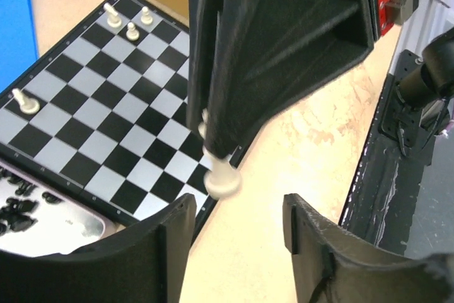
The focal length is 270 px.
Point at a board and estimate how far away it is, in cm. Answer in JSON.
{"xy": [106, 144], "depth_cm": 32.9}
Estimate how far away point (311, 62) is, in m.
0.12
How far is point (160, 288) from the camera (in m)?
0.09
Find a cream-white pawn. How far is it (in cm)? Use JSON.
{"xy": [29, 104], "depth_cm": 30.6}
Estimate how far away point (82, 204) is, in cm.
30.5
